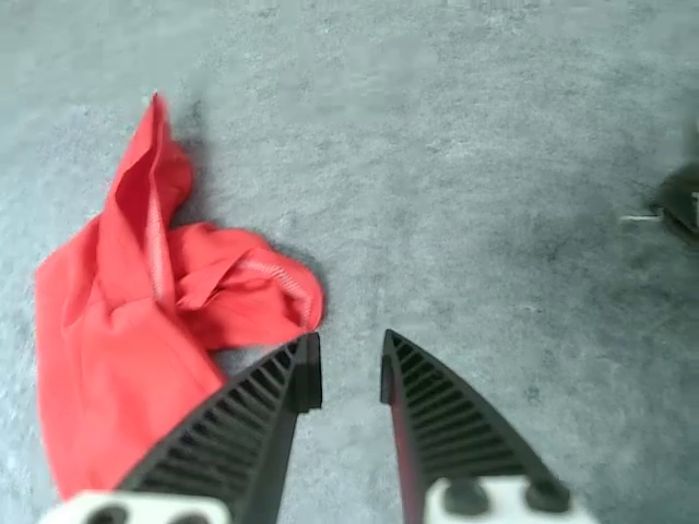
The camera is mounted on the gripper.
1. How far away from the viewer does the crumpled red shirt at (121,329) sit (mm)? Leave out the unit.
283
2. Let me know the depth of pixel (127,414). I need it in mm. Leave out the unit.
281
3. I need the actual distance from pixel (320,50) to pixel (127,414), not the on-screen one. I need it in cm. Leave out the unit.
26.6
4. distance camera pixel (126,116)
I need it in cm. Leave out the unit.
38.3
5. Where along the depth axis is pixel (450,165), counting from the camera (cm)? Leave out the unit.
30.2
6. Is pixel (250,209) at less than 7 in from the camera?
no
